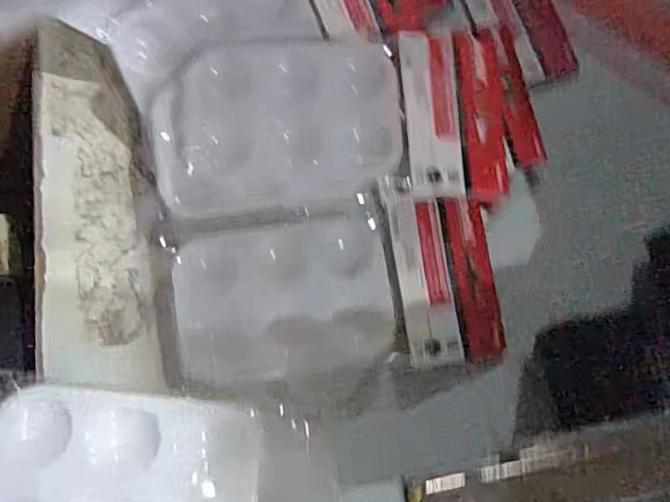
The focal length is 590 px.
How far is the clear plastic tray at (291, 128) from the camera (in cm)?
34.9
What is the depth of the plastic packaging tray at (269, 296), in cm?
35.0
